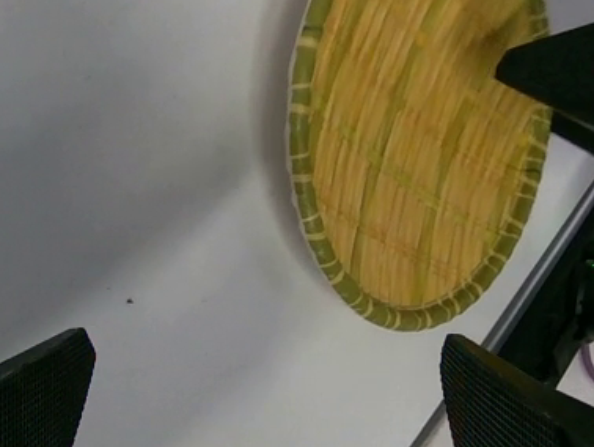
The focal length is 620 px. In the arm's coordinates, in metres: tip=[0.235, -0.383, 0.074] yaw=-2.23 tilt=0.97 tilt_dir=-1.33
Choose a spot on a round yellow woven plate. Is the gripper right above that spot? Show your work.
Round yellow woven plate: at (417, 155)
Spot straight below the gripper: (138, 297)
Error right in the image ≈ 0.130 m
Error up in the image ≈ 0.045 m
Image right, in the arm's axes = (cos(yaw), sin(yaw)) = (cos(-2.23), sin(-2.23)) = (-0.612, -0.790)
Image up, in the arm's axes = (-sin(yaw), cos(yaw)) = (0.790, -0.612)
Move = error right · image right + error up · image up = 0.130 · (-0.612, -0.790) + 0.045 · (0.790, -0.612) = (-0.044, -0.130) m
New position = tip + move = (0.235, -0.383) + (-0.044, -0.130) = (0.191, -0.513) m
Length of the move = √((-0.044)² + (-0.130)²) = 0.137 m
Lined up (within 0.02 m)? 0.137 ≥ 0.02, so no
